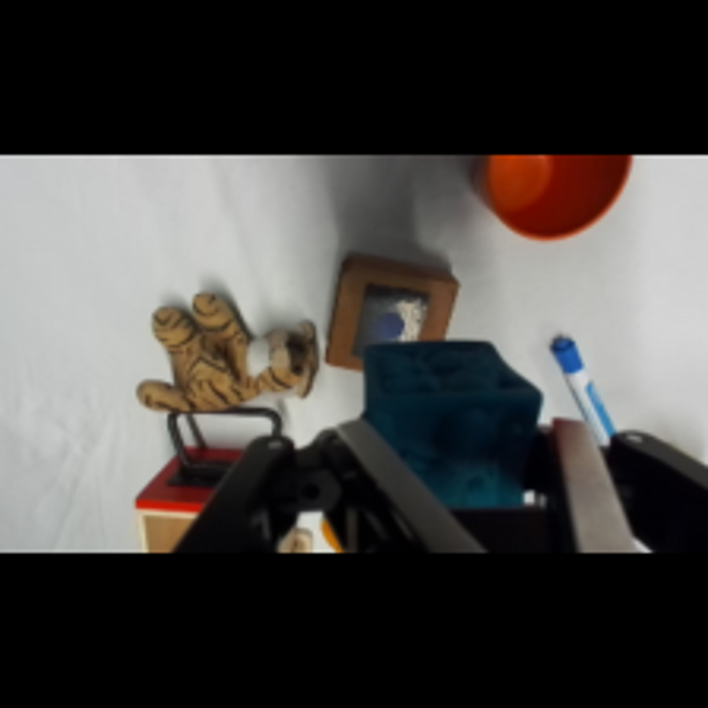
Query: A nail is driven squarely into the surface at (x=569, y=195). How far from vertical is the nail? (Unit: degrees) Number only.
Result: 78
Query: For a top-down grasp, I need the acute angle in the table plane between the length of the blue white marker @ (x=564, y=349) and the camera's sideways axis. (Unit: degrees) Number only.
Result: 57
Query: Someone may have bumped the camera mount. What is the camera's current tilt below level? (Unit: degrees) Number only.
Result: 69
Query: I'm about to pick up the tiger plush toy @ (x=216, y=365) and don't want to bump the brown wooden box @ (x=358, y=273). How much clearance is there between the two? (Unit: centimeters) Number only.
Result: 0.8
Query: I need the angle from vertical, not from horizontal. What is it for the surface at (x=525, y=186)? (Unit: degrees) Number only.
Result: 84
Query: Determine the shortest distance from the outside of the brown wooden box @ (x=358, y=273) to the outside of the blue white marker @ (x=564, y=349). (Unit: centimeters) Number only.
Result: 9.9
